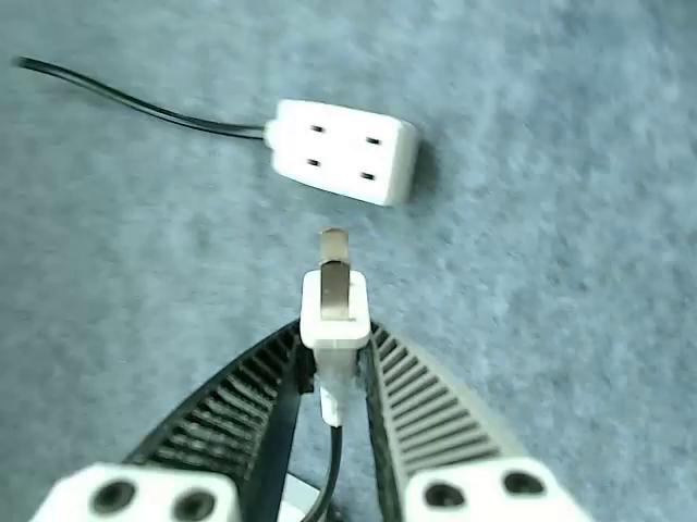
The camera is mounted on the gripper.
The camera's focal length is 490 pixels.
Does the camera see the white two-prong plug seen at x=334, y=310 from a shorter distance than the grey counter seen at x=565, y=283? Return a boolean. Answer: true
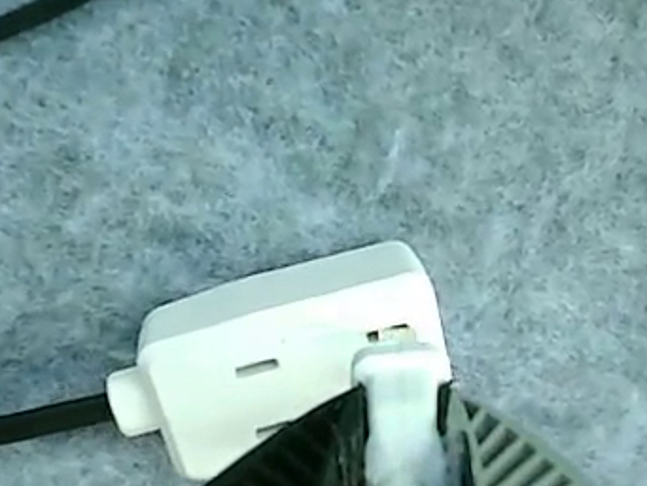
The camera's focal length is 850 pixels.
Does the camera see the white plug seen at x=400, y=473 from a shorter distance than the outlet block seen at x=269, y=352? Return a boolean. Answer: true
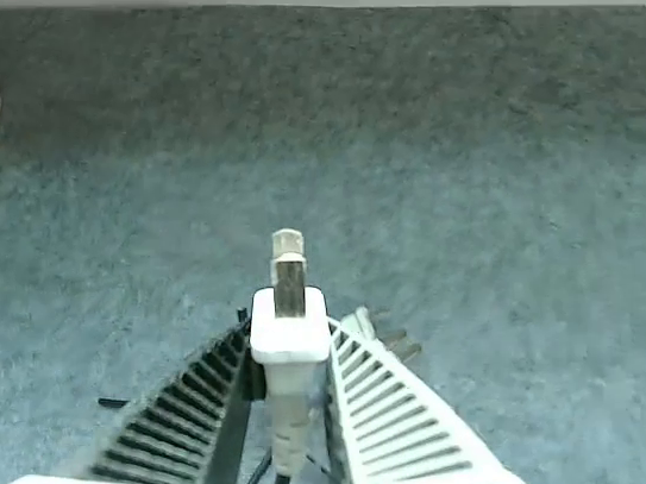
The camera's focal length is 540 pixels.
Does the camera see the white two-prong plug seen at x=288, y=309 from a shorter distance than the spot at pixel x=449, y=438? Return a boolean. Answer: false
